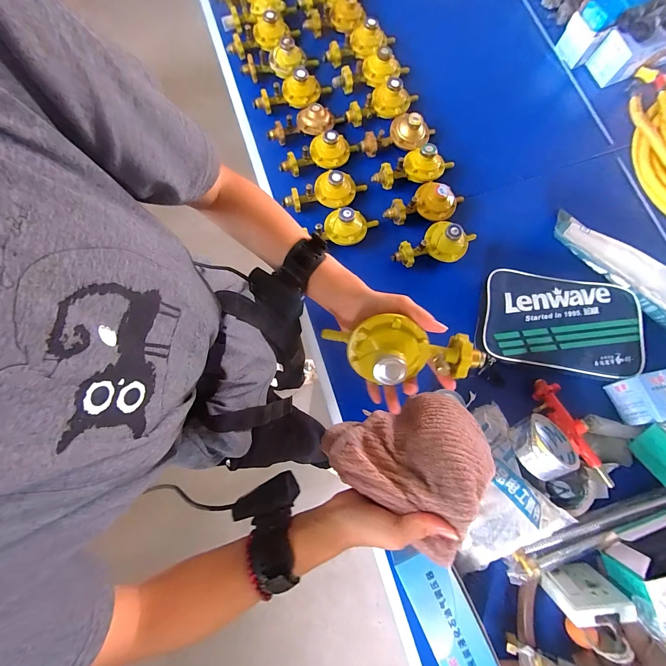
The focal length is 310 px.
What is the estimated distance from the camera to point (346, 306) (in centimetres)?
34.9

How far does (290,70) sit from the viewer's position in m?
0.698

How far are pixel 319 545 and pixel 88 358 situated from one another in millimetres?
252

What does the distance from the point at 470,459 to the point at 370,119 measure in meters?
0.726

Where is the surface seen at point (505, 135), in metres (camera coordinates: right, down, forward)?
(0.501, -0.574, 0.905)

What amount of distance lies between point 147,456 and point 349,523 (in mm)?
187

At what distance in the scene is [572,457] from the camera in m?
0.477

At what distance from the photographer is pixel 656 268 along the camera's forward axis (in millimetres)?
554

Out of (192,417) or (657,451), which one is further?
(657,451)

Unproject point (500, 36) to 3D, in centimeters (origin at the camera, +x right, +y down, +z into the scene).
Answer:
(46.4, -82.1, 86.0)

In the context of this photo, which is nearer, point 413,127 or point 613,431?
point 613,431

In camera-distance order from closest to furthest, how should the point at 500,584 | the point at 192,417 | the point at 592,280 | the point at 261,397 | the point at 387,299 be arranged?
the point at 387,299
the point at 192,417
the point at 261,397
the point at 500,584
the point at 592,280

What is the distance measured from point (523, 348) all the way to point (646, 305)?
0.244m

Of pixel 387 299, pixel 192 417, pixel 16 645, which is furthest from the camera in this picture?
pixel 192 417

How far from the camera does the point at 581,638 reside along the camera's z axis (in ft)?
1.568

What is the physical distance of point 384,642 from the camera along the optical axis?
1143 millimetres

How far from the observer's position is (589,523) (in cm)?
49.1

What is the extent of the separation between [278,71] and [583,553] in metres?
1.103

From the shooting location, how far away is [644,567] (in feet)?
1.470

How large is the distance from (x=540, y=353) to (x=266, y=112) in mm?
765

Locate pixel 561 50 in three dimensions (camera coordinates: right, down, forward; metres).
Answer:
(0.526, -0.651, 0.717)

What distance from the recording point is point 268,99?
68.3 cm

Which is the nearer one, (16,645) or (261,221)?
(16,645)
